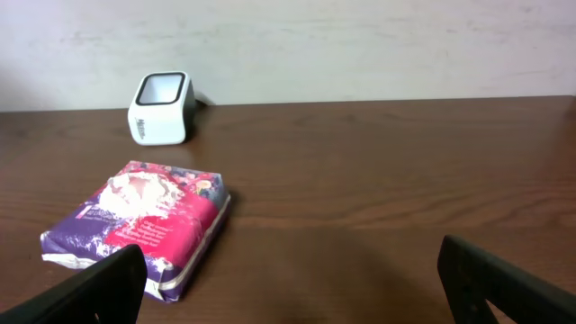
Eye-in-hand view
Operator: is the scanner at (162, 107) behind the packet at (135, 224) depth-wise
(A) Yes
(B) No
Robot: A
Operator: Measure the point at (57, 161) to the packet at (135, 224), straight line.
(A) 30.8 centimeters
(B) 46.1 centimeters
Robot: A
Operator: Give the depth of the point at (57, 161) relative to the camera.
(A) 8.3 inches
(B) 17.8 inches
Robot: B
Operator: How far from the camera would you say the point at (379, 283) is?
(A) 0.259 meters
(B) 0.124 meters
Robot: A
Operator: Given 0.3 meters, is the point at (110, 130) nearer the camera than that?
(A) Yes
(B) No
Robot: B
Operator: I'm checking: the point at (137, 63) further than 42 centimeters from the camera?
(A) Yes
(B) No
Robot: A
